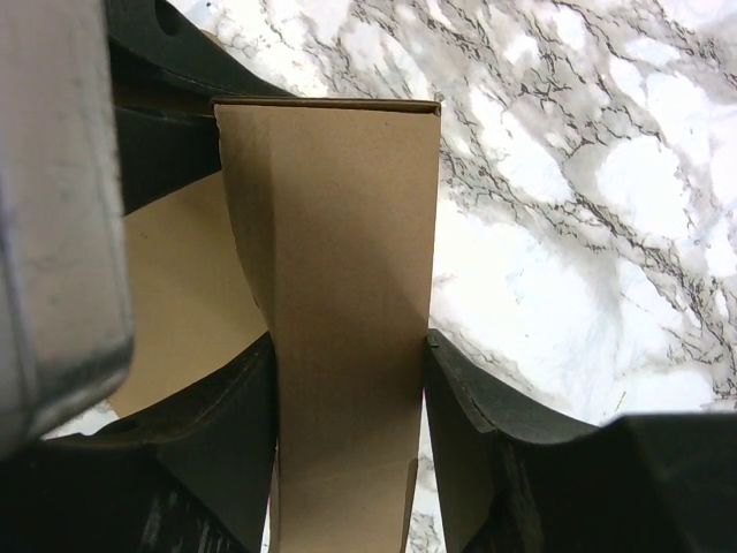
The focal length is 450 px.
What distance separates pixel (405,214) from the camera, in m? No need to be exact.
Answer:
0.13 meters
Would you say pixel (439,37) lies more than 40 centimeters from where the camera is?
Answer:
No
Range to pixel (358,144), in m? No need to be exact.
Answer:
0.12 meters
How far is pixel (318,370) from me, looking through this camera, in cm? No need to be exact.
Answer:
13 centimeters
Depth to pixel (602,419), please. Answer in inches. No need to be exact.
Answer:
11 inches
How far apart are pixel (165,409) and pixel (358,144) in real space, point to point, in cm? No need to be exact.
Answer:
8 centimeters
